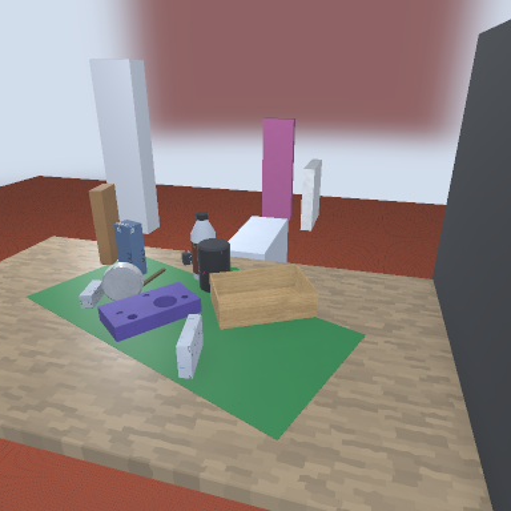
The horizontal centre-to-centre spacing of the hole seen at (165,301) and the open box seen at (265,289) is 0.200 m.
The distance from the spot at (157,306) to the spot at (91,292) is 0.150 m.
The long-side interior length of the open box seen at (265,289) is 0.195 m.
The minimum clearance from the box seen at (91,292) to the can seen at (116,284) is 0.013 m.
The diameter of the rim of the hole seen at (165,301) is 0.048 m.
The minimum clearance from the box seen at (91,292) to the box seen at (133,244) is 0.080 m.
